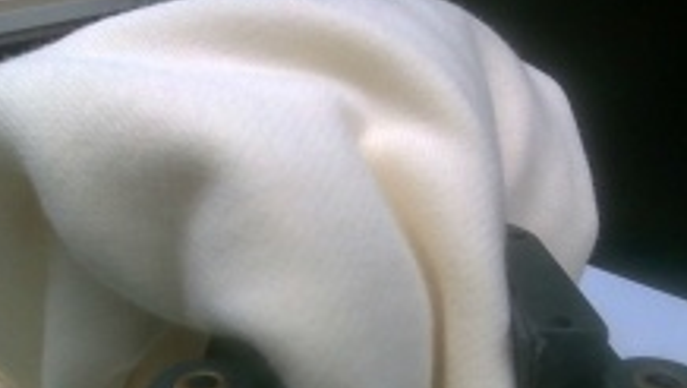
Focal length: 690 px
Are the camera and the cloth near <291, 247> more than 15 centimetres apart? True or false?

False

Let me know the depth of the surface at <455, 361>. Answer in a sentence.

I'd say 7.8 centimetres.

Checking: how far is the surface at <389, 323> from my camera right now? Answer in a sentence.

The surface at <389, 323> sits about 7.4 centimetres away.

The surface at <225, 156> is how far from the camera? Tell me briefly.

7.1 centimetres, roughly.

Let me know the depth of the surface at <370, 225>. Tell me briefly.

Approximately 7.4 centimetres.

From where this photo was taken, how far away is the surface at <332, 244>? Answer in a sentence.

That's 7.2 centimetres.

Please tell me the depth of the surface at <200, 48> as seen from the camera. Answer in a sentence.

Its depth is about 8.7 centimetres.

